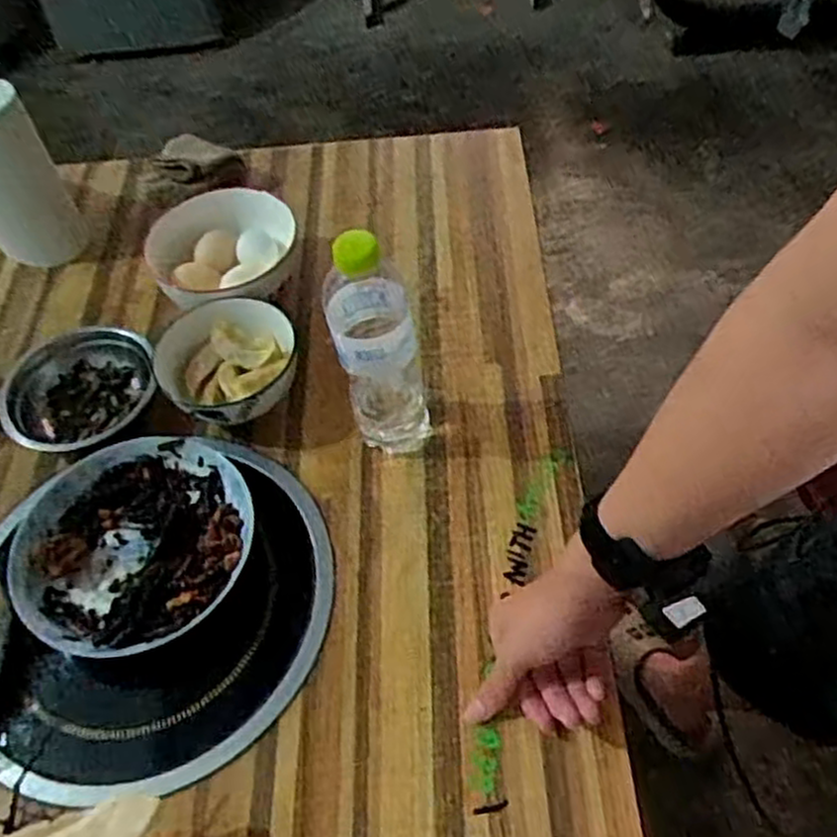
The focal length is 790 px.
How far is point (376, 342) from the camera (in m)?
0.613
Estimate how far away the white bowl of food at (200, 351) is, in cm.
74.7
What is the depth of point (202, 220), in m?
0.779
